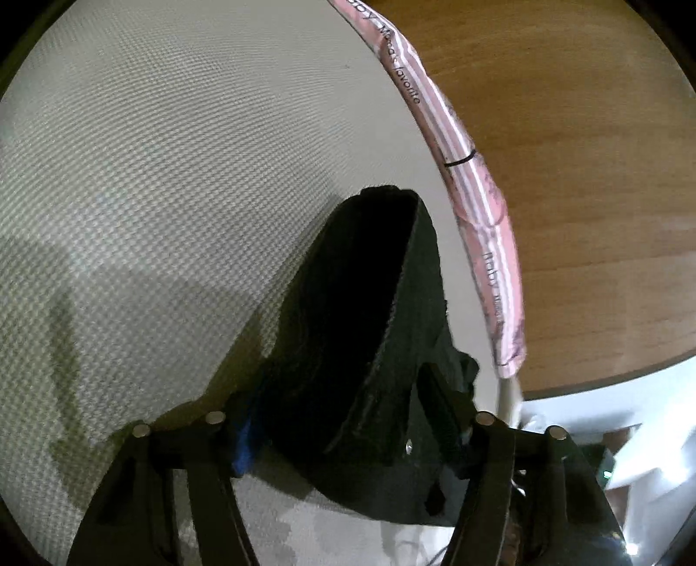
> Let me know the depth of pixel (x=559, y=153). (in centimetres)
~41.4 centimetres
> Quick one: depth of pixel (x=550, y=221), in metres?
~0.535 metres
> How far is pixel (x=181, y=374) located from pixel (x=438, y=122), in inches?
~18.3 inches
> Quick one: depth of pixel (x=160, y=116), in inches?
~3.3 inches
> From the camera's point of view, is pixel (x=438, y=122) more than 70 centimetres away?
no
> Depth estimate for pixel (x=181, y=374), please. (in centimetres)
~9.2 centimetres
